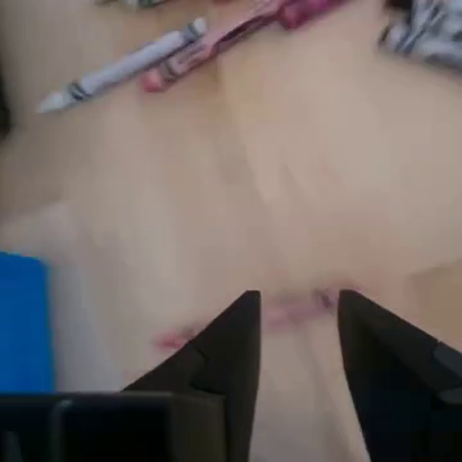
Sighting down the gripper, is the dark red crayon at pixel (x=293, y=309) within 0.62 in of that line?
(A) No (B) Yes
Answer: A
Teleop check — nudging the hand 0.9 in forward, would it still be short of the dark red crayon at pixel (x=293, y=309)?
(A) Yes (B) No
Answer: A
